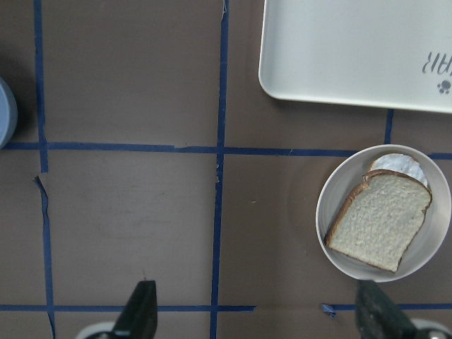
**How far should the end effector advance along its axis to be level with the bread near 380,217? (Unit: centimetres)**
28.9

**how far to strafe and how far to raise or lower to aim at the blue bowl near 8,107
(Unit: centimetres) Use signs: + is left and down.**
(27.1, -10.6)

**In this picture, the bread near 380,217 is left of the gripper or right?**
right

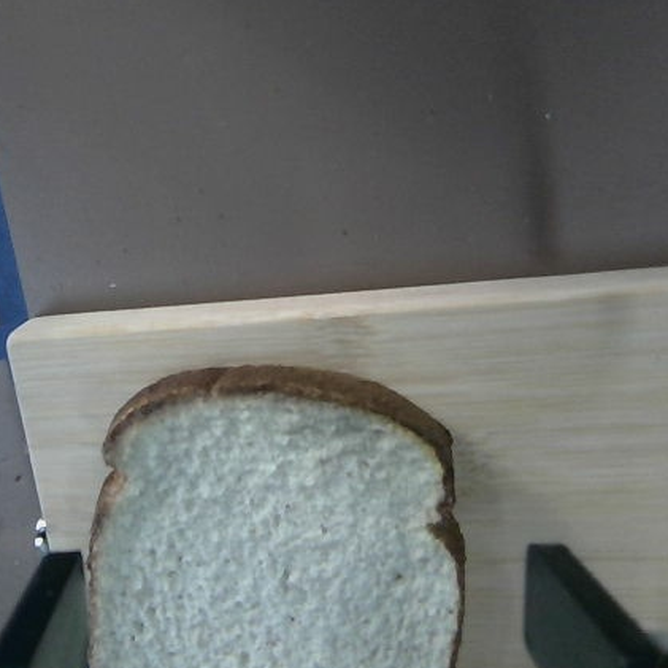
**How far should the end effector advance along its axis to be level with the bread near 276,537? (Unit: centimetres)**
3.0

